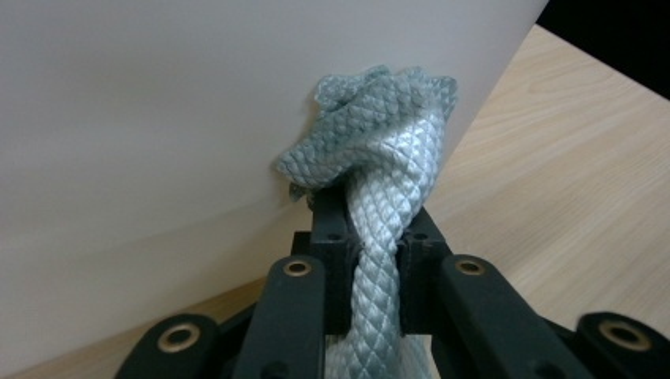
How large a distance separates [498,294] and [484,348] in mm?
14

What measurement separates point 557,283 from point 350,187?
15.4 cm

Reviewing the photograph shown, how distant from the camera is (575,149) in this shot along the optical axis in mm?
256

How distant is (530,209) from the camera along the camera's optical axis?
0.212m

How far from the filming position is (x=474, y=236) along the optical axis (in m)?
0.193

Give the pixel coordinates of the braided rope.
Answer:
(380, 180)

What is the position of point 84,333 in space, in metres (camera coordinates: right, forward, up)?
(-0.095, 0.130, -0.055)

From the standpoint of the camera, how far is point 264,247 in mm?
134

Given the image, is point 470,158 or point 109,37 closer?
point 109,37

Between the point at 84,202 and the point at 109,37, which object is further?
the point at 84,202

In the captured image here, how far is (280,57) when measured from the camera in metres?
0.070

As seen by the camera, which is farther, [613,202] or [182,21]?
[613,202]

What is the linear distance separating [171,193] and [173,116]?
0.075ft

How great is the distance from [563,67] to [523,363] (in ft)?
1.241

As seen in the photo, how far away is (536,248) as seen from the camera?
194mm

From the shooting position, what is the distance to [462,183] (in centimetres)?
21.7

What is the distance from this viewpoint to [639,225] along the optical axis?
8.51 inches

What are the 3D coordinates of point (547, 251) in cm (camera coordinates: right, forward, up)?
(12.0, 19.3, -3.5)
